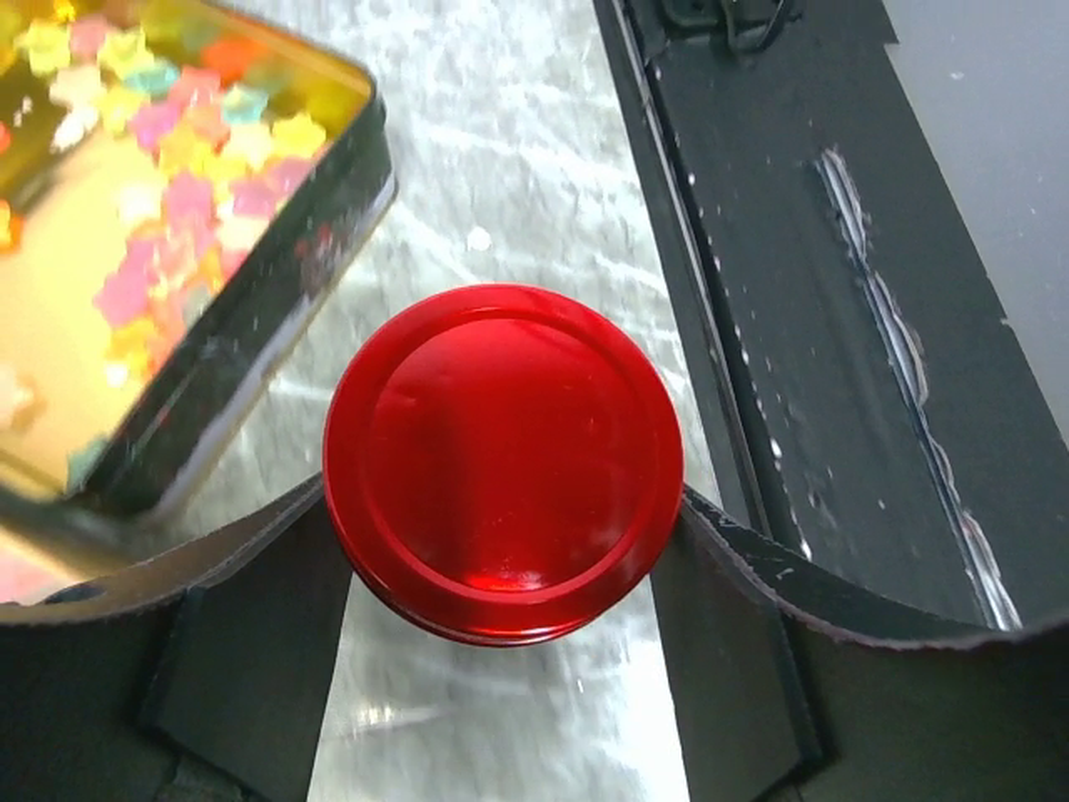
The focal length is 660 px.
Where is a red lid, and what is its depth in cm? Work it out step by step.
Pixel: (503, 460)
Endpoints: (502, 284), (502, 645)
Size in pixels = 645 - 284 = 361 px
Actual size ≈ 6.2 cm
Distance from the camera = focal length · actual size / size in pixels = 660 · 6.2 / 361 = 11.3 cm
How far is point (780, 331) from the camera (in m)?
0.262
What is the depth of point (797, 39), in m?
0.306
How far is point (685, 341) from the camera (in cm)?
26.1
